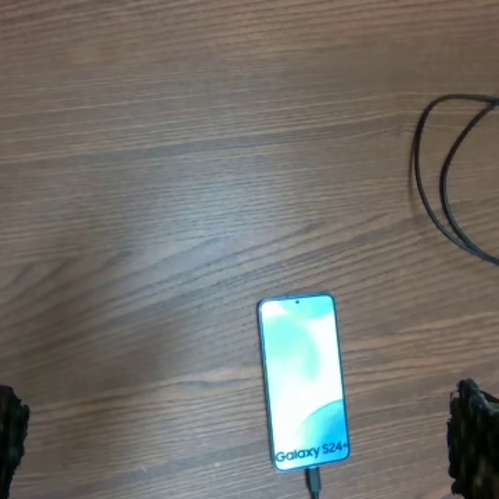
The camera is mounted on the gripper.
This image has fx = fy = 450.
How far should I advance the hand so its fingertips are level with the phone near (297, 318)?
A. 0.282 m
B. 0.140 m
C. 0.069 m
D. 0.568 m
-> A
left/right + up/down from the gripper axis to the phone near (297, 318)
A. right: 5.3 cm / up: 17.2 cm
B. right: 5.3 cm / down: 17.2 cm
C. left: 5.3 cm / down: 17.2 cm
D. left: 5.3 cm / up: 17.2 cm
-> B
